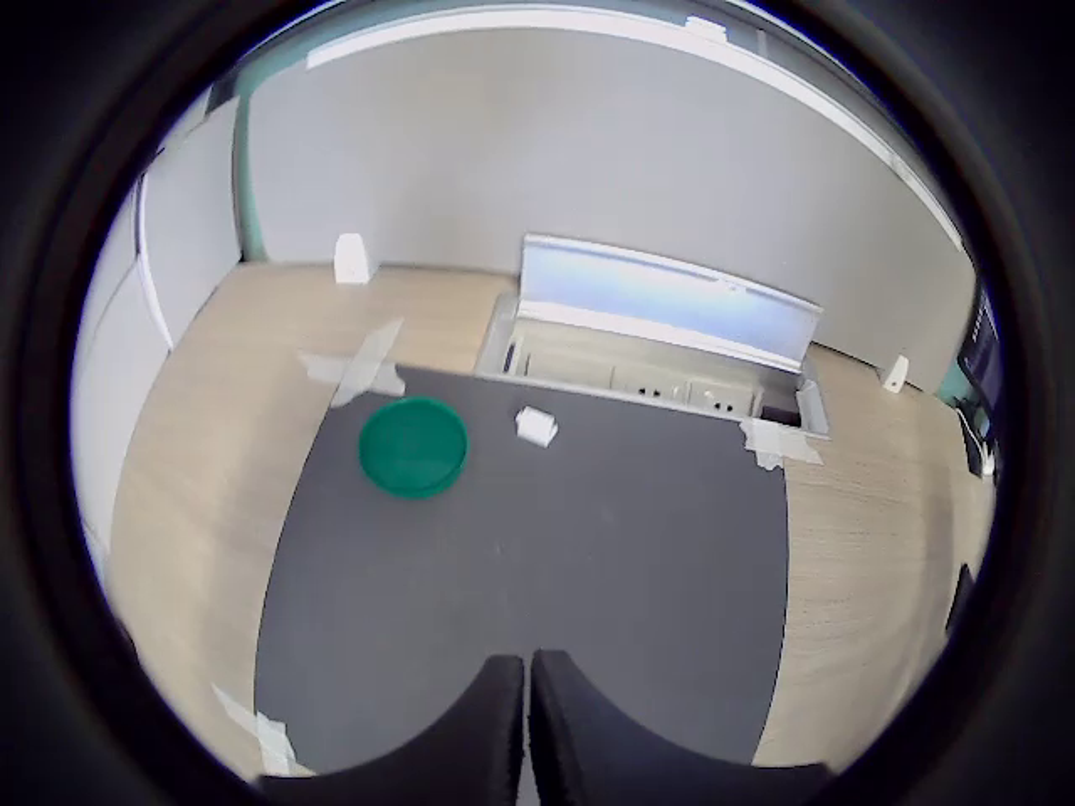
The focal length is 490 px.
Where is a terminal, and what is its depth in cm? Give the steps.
Position in the image: (536, 429)
Endpoints: (516, 419), (556, 434)
Span in pixels = sqrt((556 - 516)**2 + (434 - 419)**2) = 43 px
Real span ~ 3.1 cm
Distance = focal length * real span / span in pixels = 490 * 3.1 / 43 = 35.3 cm
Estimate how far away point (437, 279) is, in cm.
47.3
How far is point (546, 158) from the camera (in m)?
0.342
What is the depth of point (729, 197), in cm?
33.4
